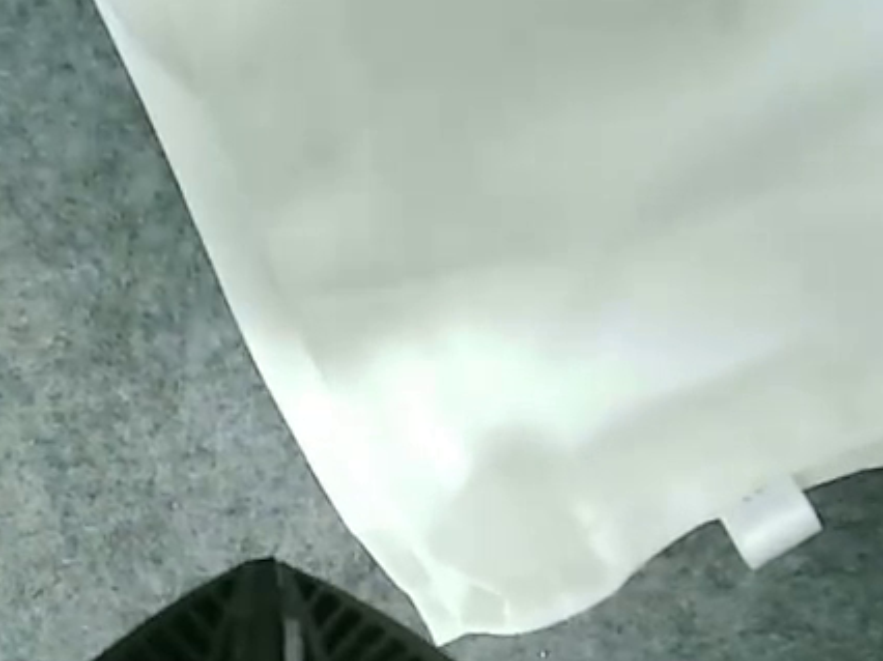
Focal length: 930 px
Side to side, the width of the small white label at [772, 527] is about 0.6 in.
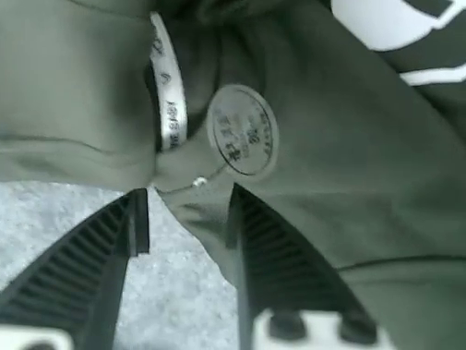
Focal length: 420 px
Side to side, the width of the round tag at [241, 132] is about 1.4 in.
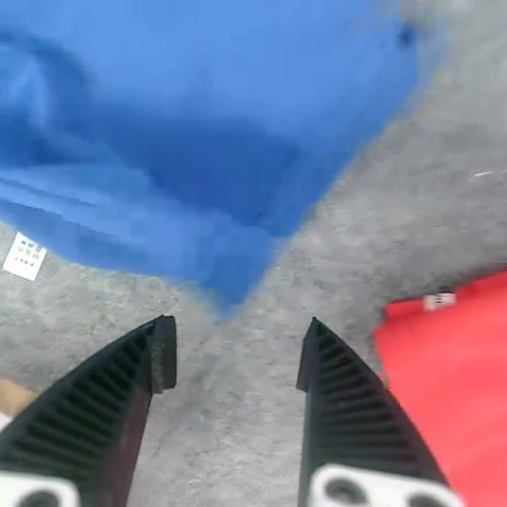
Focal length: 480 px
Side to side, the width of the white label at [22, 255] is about 0.6 in.
